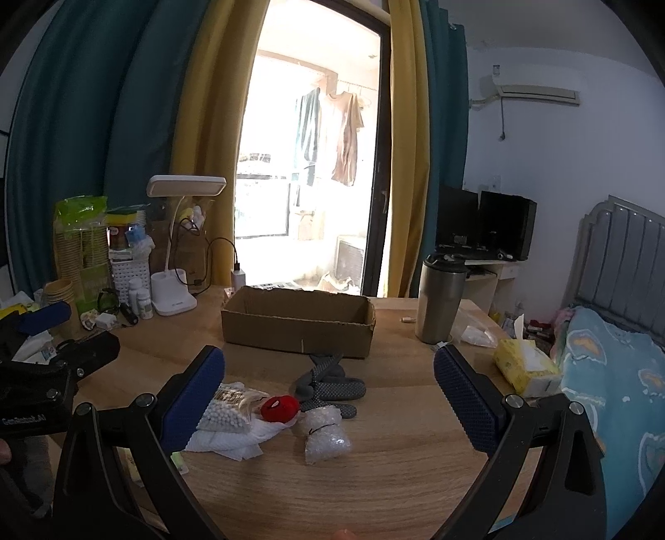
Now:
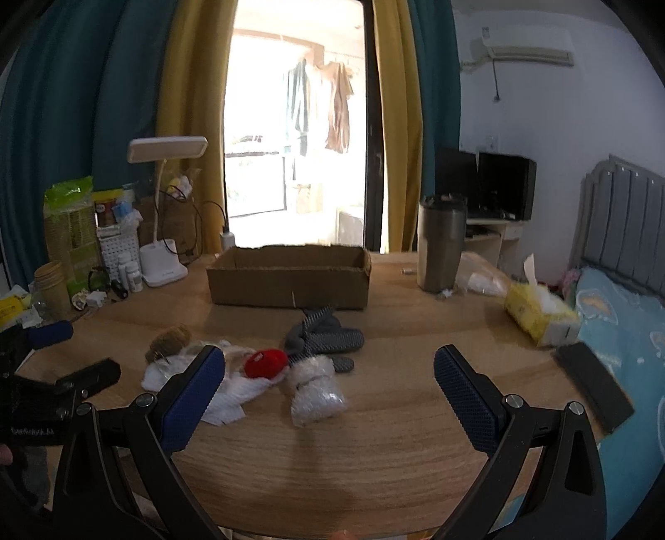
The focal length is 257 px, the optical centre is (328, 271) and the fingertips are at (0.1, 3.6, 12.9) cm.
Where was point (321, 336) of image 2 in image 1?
[328, 385]
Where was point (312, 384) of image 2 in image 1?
[323, 431]
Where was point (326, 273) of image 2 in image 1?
[335, 326]
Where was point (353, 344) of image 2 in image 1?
[356, 392]
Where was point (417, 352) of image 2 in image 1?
[411, 401]
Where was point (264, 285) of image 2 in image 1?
[276, 332]
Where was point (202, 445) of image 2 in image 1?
[224, 477]
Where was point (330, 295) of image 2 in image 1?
[337, 345]
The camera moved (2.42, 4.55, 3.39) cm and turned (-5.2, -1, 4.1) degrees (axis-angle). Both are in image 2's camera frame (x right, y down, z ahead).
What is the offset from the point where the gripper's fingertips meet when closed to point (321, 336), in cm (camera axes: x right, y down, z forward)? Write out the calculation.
Same point in image 1: (328, 385)
Lens distortion: too large to triangulate
Estimated depth ≈ 30.2 cm
Right of the camera ≈ -0.9 cm
Down from the camera ≈ 7.8 cm
Offset = (right, down, depth) − fingertips = (-0.9, 7.8, 30.2) − (0.1, 3.6, 12.9) = (-1.0, 4.2, 17.3) cm
Would the fingertips close on that exact spot? no
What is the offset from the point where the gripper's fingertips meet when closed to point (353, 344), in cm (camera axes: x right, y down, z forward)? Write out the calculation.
Same point in image 1: (356, 392)
Lens distortion: too large to triangulate
Estimated depth ≈ 30.0 cm
Right of the camera ≈ 3.0 cm
Down from the camera ≈ 8.7 cm
Offset = (right, down, depth) − fingertips = (3.0, 8.7, 30.0) − (0.1, 3.6, 12.9) = (2.9, 5.1, 17.1) cm
Would the fingertips close on that exact spot? no
